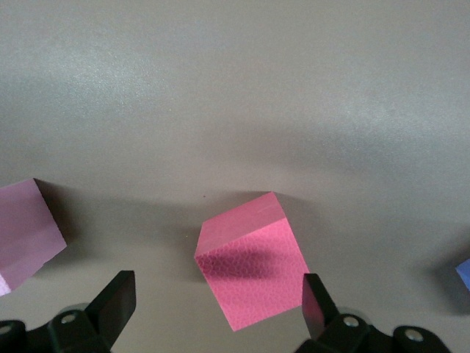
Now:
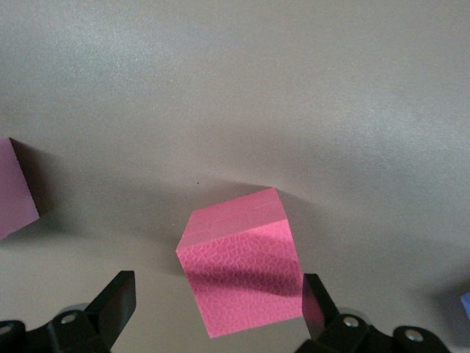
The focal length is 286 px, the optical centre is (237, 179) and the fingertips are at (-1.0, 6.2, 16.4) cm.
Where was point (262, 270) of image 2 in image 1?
[271, 265]
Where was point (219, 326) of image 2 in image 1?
[240, 319]
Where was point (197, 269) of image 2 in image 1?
[214, 271]
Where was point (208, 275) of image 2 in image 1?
[225, 275]
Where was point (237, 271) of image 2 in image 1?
[249, 269]
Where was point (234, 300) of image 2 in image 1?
[250, 294]
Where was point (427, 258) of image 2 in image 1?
[419, 236]
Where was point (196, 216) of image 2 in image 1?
[207, 225]
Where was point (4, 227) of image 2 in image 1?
[37, 258]
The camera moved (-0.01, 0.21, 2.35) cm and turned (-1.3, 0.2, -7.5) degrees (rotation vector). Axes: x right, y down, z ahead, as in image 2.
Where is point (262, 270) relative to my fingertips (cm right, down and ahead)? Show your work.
Same point in image 1: (271, 265)
Lens distortion: small
Without the rotation = (271, 265) rotated by (1.3, -0.2, 7.5) degrees = (259, 262)
Disparity in y = 262 - 270 = -8 px, too small to triangulate
Depth by eye ≈ 15.2 cm
Right of the camera = (x - centre x) * depth / focal length = (262 - 237) * 15.2 / 286 = 1.3 cm
Down from the camera = (y - centre y) * depth / focal length = (270 - 179) * 15.2 / 286 = 4.8 cm
Offset = (right, down, depth) - fingertips = (1.3, 4.8, 15.2) - (-1.0, 6.2, 16.4) = (2.3, -1.4, -1.2) cm
Between the fingers? maybe
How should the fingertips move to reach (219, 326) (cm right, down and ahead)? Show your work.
Same point in image 1: (240, 319)
Lens distortion: small
Without the rotation = (240, 319) rotated by (1.3, -0.2, 7.5) degrees = (221, 310)
Disparity in y = 310 - 326 = -16 px
Pixels from centre = 310 - 179 = 131 px
Depth = (focal length * move down - pixels from centre * move ahead) / disparity = (286 * 0.21 - 131 * 2.35) / (-16) = (60.06 - 307.85) / (-16) = -247.79 / (-16) = 15.5 cm
Right of the camera = (x - centre x) * depth / focal length = (219 - 237) * 15.5 / 286 = -1.0 cm
Down from the camera = (y - centre y) * depth / focal length = (326 - 179) * 15.5 / 286 = 8.0 cm
Offset = (right, down, depth) - fingertips = (-1.0, 8.0, 15.5) - (-1.0, 6.2, 16.4) = (0.0, 1.8, -0.9) cm
Between the fingers? maybe
